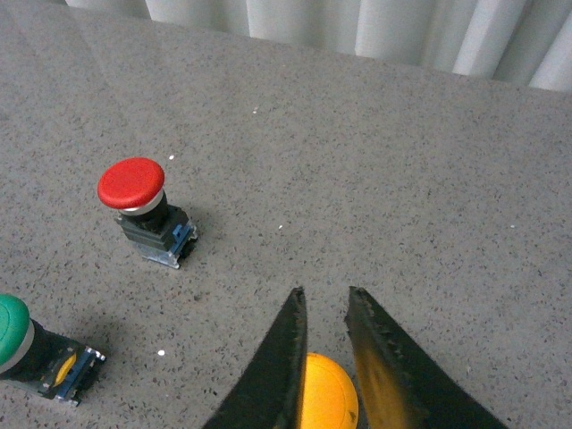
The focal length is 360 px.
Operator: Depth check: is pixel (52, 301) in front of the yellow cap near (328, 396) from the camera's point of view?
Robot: No.
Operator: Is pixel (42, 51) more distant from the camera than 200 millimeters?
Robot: Yes.
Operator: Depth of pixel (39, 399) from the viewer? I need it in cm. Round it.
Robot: 21
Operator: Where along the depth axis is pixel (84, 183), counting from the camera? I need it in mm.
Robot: 313
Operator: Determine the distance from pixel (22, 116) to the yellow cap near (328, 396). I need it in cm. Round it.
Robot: 42
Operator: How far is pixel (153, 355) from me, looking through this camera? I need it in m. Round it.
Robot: 0.22
